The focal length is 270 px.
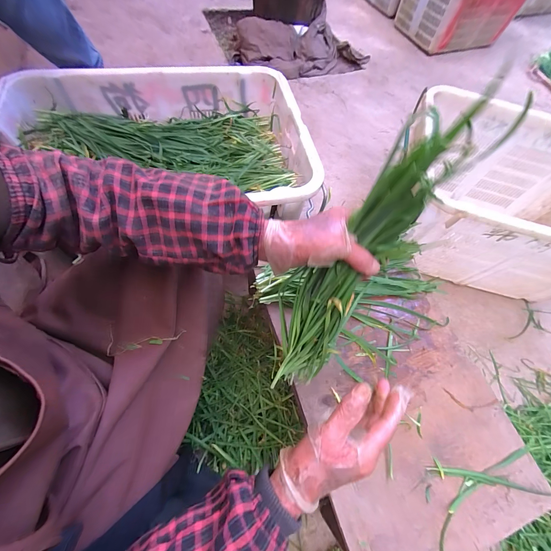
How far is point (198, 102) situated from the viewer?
748 millimetres

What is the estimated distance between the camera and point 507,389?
0.749 metres

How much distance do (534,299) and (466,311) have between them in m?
0.226

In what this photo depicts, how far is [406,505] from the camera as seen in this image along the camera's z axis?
40.8 cm

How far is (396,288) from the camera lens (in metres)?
0.547

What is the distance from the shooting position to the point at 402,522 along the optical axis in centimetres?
40.0

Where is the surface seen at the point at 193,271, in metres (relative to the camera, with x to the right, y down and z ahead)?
(-0.131, -0.006, 0.430)

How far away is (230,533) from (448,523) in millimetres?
384

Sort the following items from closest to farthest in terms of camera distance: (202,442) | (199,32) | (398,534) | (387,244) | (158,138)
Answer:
(387,244) < (398,534) < (202,442) < (158,138) < (199,32)

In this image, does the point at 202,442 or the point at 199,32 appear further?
the point at 199,32

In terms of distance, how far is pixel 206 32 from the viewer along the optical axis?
1.323 metres

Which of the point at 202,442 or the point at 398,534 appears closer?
the point at 398,534

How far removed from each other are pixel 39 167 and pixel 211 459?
59.0 cm

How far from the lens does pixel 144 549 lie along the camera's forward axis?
0.810ft

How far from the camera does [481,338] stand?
31.70 inches

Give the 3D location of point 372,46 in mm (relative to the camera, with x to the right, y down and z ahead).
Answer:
(483, -1142, 1313)

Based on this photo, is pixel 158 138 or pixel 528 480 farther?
pixel 158 138

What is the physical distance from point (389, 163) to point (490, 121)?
801mm

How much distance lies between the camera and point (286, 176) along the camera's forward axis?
0.630 m

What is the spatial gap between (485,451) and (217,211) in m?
0.582

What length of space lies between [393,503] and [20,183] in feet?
2.057

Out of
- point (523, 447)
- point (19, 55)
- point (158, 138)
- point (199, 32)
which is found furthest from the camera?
point (199, 32)

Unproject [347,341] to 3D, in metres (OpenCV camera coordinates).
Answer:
(0.140, 0.128, 0.513)
